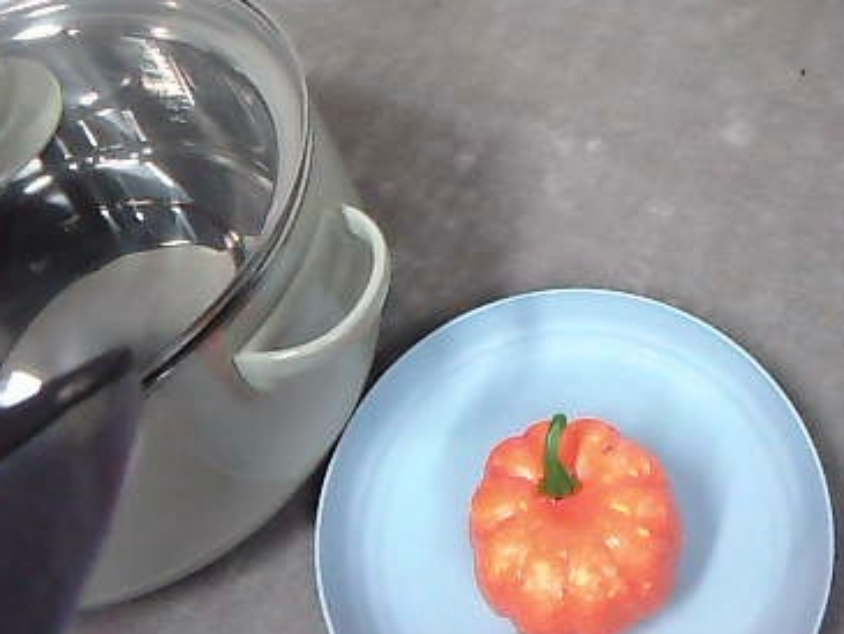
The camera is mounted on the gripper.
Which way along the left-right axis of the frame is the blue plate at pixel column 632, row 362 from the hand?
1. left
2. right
2
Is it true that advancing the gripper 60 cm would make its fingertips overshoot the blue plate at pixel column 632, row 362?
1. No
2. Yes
2
